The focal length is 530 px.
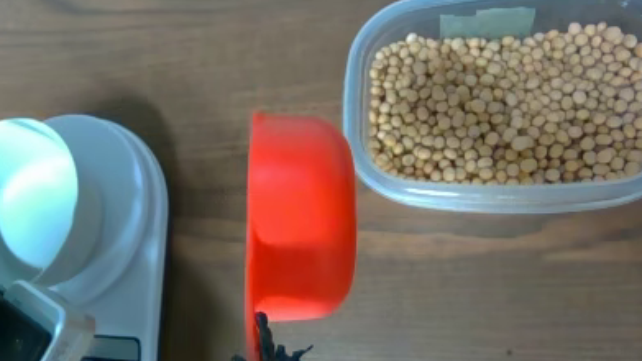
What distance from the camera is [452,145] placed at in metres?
0.293

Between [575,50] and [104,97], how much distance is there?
331 millimetres

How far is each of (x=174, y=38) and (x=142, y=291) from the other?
20.6 cm

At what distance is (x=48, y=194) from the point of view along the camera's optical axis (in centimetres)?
35.8

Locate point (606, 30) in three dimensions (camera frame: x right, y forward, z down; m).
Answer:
(0.145, 0.303, -0.077)

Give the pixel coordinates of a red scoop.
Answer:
(302, 230)

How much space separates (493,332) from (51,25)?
0.431 m

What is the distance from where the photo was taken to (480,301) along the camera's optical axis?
32.3cm

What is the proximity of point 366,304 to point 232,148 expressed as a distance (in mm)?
146

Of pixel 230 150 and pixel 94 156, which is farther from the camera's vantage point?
pixel 230 150

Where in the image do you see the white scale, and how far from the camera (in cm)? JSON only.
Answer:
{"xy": [130, 281], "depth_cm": 34.4}

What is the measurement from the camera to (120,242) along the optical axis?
1.111 feet

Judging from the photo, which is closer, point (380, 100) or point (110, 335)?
point (380, 100)

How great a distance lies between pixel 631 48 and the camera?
297 millimetres

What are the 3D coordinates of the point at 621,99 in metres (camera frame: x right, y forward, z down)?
(0.149, 0.292, -0.040)

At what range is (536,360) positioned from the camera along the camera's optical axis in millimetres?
309

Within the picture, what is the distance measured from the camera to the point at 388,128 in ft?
0.999

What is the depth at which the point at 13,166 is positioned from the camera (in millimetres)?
357

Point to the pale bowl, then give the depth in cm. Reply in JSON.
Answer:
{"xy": [7, 196], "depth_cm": 36.1}

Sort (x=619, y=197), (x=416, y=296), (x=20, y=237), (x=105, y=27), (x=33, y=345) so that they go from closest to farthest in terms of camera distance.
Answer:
(x=33, y=345)
(x=619, y=197)
(x=416, y=296)
(x=20, y=237)
(x=105, y=27)
